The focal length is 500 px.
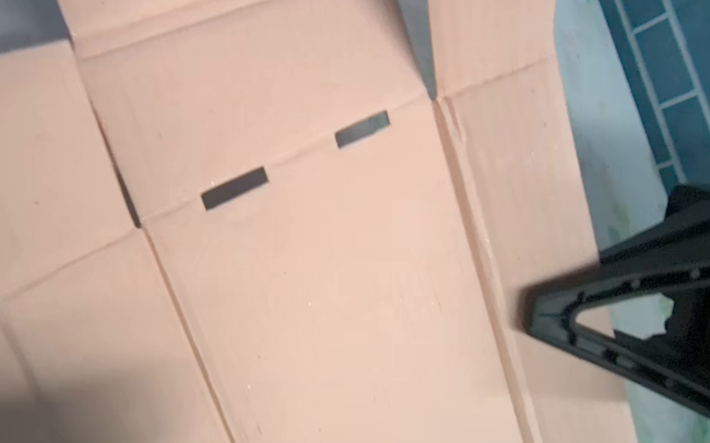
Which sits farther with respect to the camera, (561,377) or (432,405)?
(561,377)

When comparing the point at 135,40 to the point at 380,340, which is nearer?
the point at 135,40

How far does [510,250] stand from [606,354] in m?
0.048

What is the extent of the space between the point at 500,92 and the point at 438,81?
0.83 inches

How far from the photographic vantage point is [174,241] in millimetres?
124

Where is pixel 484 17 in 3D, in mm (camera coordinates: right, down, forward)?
(37, -58, 166)

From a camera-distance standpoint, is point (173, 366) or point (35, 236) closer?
point (35, 236)

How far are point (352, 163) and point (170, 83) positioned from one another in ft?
0.196

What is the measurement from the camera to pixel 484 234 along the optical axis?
185 mm

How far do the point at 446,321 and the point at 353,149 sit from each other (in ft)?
0.215

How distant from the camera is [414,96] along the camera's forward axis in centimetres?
17.0

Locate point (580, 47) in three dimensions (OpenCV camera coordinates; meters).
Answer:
(0.216, -0.161, 0.563)

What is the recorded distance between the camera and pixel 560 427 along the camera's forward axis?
204 millimetres

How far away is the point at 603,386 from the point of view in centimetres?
20.4

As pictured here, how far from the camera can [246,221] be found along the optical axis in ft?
0.451

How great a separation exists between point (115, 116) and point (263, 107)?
0.136ft

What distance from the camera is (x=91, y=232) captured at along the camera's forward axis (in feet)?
0.363

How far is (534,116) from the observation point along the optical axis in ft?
0.591

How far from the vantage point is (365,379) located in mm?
163

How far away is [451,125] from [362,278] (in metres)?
0.056

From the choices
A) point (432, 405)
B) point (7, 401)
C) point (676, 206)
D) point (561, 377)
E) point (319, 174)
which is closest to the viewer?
point (7, 401)

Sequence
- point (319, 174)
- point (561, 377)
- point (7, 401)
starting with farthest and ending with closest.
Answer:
point (561, 377), point (319, 174), point (7, 401)

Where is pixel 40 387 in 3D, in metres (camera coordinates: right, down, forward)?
(-0.073, 0.036, 0.103)
